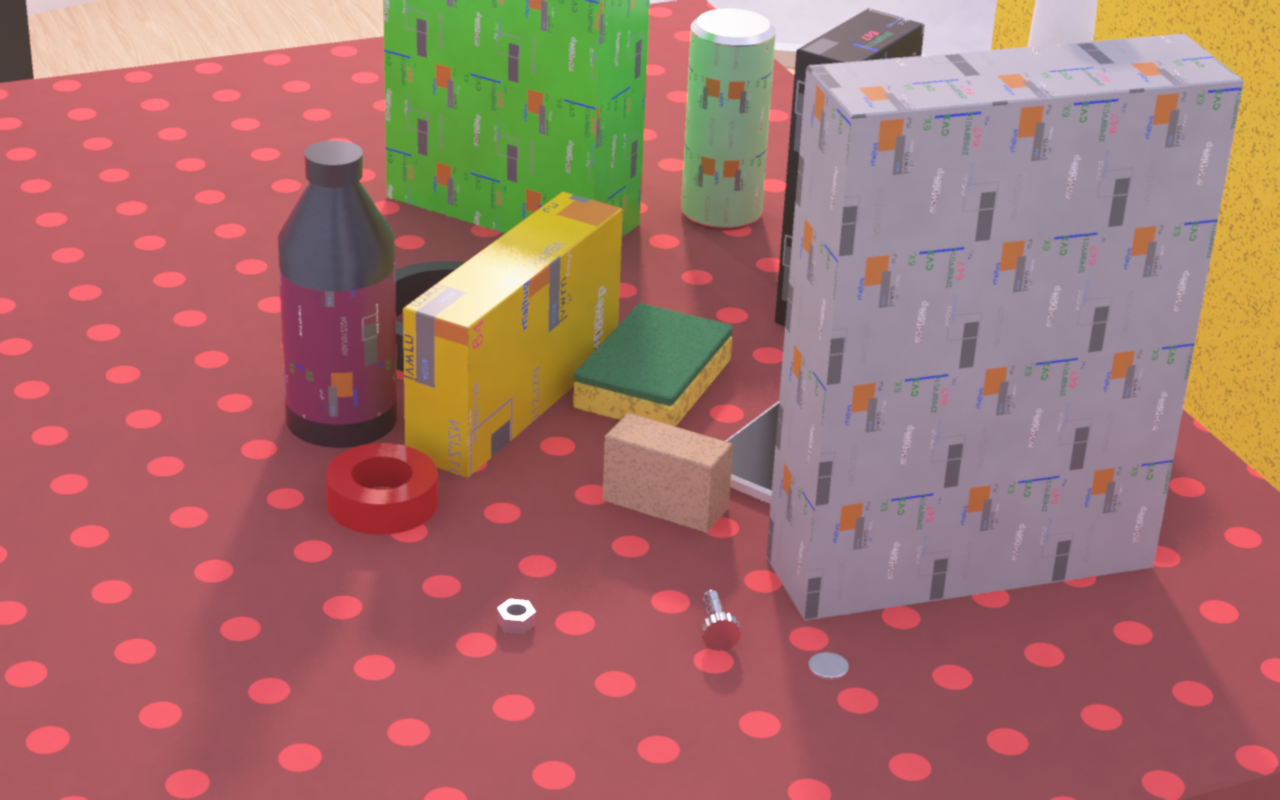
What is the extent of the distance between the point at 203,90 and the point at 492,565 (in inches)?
24.38

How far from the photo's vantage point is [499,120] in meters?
1.463

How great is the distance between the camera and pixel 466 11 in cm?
143.9

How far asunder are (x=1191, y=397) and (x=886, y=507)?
76.5 cm

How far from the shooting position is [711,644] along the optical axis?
113.2 cm

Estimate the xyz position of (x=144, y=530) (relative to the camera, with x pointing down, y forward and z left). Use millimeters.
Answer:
(67, 1203, 253)

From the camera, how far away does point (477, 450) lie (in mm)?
1257

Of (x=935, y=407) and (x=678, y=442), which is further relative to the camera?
(x=678, y=442)

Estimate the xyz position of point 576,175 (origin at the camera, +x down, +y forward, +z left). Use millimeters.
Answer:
(-139, 1452, 39)

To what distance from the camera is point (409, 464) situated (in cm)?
123.1

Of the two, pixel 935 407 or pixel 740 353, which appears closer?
pixel 935 407

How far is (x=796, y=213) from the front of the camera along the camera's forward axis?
3.608ft

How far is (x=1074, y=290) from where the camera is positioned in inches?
43.41

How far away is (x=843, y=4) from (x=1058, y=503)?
1589mm

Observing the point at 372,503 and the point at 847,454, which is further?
the point at 372,503

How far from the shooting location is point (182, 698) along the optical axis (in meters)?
1.088

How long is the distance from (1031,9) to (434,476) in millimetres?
920

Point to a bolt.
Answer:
(719, 625)
